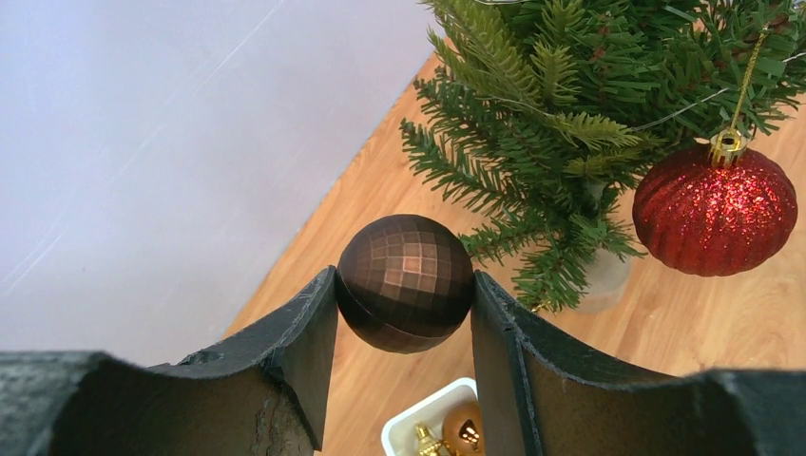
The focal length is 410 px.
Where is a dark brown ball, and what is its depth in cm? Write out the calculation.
Location: (404, 290)
Endpoints: (405, 215), (405, 352)
Size in pixels = 352 - 215 = 137 px
Real size ~ 4.5 cm
Distance = focal length * real size / size in pixels = 410 * 4.5 / 137 = 13.5 cm
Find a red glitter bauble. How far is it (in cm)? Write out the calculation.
Location: (715, 214)
Endpoints: (708, 275), (719, 168)
Size in pixels = sqrt((719 - 708)**2 + (275 - 168)**2) = 108 px
Real size ~ 4.4 cm
Distance = focal length * real size / size in pixels = 410 * 4.4 / 108 = 16.7 cm
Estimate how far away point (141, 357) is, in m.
0.470
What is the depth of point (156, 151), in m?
0.413
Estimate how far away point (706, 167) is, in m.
0.159
